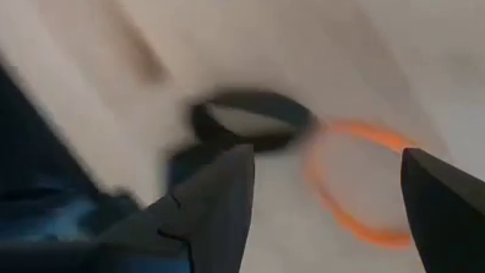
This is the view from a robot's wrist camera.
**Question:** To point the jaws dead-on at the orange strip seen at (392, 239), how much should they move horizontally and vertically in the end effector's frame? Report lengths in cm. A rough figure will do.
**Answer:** It's 3 centimetres right and 7 centimetres down in the gripper's frame.

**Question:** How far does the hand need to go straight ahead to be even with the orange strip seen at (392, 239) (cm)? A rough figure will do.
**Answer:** Around 5 centimetres forward.

